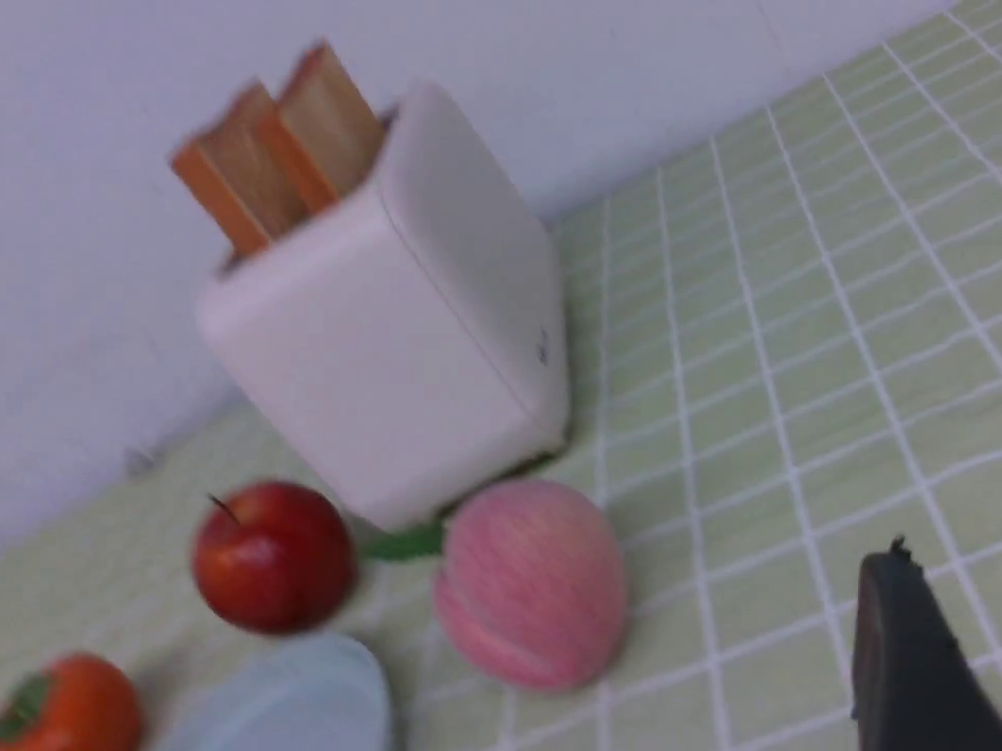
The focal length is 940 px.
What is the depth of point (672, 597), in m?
0.384
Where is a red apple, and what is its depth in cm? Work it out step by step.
Position in the image: (276, 559)
Edge pixels: (248, 486), (296, 631)
Span in pixels = sqrt((296 - 248)**2 + (631 - 486)**2) = 153 px
Real span ~ 8.1 cm
Depth = focal length * real span / span in pixels = 940 * 8.1 / 153 = 49.8 cm
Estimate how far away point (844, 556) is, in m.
0.349
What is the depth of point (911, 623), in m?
0.093
